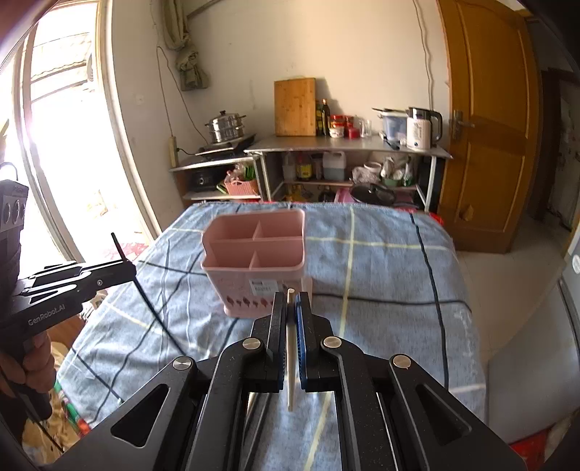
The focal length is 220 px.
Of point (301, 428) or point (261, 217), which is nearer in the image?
point (301, 428)

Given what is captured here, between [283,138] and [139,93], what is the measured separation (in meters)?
1.102

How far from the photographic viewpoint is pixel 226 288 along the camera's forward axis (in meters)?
0.320

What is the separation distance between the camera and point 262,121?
5.063 ft

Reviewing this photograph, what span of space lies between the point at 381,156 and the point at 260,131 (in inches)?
37.14

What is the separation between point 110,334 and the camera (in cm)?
32.3

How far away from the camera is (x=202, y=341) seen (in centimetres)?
31.4

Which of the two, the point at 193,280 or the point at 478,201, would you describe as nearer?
the point at 193,280

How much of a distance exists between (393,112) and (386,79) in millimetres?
331

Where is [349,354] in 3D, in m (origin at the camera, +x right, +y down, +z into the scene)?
(0.022, 0.040, 0.071)

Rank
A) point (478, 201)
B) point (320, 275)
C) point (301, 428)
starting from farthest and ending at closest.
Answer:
1. point (478, 201)
2. point (320, 275)
3. point (301, 428)

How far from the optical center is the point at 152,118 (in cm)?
116.2

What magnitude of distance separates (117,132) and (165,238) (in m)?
1.116

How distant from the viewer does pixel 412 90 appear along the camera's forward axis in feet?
3.537

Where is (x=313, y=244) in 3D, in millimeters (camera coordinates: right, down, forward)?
(54, 2, 481)

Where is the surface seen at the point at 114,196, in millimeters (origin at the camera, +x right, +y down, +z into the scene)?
(-2811, -756, 2730)

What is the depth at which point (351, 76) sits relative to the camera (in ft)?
3.825

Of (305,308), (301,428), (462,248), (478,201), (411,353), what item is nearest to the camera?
(305,308)

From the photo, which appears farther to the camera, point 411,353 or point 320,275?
point 320,275

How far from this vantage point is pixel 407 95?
1117mm

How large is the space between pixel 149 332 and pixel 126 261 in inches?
10.08

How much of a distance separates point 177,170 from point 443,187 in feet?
5.948

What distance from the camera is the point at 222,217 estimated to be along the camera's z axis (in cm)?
35.0
